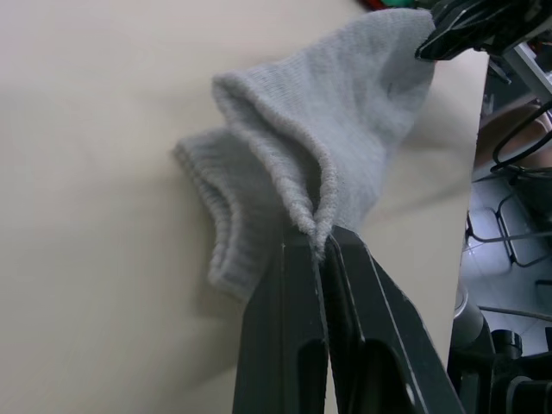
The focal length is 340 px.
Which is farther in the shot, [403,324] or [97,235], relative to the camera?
[97,235]

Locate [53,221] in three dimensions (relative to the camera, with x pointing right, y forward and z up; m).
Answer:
(-0.063, 0.097, -0.005)

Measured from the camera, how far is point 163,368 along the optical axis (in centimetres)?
9.5

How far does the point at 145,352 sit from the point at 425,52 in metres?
0.195

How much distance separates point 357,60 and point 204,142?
89 millimetres

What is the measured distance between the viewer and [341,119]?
0.507 ft

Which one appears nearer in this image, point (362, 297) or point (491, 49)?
point (362, 297)

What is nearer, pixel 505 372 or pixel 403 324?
pixel 403 324

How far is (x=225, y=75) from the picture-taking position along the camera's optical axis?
0.110 meters

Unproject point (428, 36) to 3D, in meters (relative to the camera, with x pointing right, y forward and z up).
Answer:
(0.087, 0.188, 0.094)

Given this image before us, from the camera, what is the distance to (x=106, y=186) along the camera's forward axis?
0.108 meters

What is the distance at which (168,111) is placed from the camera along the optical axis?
13.0 cm

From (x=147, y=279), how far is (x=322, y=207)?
0.187 ft

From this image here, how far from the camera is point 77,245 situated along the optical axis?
98 millimetres

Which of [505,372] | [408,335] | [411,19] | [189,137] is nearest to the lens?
[408,335]

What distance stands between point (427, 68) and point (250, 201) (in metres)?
0.145

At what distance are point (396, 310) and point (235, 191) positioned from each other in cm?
6.8

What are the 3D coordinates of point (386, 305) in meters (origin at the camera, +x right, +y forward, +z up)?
(0.021, 0.063, -0.019)

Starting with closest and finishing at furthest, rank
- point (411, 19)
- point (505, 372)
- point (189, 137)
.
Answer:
1. point (189, 137)
2. point (411, 19)
3. point (505, 372)

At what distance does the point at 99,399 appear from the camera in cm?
8.6

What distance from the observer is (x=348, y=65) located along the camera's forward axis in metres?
0.159

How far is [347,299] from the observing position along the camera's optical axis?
6.4 centimetres

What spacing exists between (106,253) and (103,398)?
3.9cm
